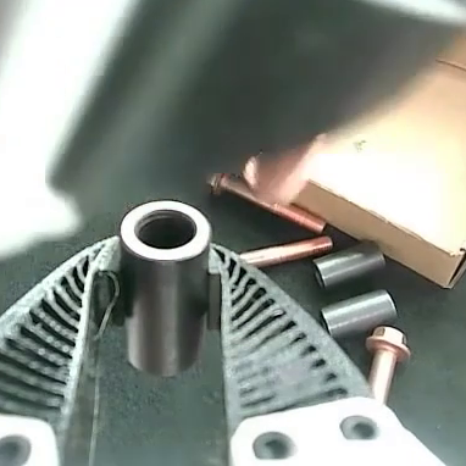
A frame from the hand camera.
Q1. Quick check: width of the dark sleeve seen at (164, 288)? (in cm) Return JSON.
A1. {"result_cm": 2.0}

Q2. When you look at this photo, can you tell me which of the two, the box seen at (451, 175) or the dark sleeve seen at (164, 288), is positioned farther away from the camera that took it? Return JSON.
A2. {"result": "box"}

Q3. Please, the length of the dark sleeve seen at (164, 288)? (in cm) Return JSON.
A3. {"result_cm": 4.3}

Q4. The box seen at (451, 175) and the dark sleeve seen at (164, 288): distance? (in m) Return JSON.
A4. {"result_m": 0.279}

